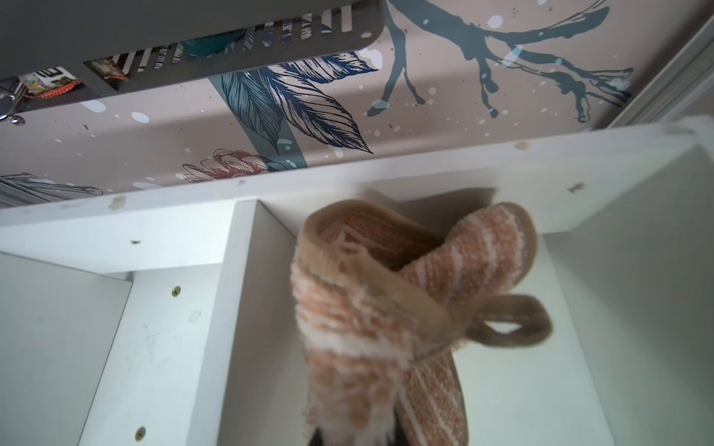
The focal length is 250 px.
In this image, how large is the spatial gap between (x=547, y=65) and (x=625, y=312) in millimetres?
394

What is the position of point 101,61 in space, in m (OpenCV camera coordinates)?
(-0.176, -0.102, 0.171)

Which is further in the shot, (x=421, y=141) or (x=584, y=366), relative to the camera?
(x=421, y=141)

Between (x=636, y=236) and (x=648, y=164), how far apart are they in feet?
0.134

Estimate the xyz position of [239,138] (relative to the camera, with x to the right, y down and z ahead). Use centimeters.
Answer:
(-22.8, -15.0, 48.5)

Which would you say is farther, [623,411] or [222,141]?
[222,141]

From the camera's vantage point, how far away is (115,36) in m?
0.155

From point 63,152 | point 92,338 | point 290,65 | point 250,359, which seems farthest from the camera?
point 63,152

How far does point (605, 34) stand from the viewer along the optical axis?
346mm

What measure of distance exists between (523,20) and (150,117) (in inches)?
23.39

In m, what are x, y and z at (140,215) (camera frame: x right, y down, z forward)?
(-0.115, -0.003, 0.132)

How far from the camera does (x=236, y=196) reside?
0.122 m

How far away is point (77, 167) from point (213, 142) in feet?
1.007

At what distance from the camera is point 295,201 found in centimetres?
12.2

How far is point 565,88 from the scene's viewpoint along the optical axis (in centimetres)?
42.0

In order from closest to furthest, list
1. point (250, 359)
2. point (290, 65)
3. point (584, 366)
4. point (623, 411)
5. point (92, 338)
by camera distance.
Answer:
point (250, 359) < point (623, 411) < point (584, 366) < point (92, 338) < point (290, 65)

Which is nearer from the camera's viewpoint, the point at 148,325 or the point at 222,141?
the point at 148,325

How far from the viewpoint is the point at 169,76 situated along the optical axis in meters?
0.183

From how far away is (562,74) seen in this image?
398 mm

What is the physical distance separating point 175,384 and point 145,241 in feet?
0.366

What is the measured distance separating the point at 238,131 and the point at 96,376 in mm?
385

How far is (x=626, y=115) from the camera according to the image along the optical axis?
41.5cm

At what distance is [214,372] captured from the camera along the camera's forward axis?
9.1cm
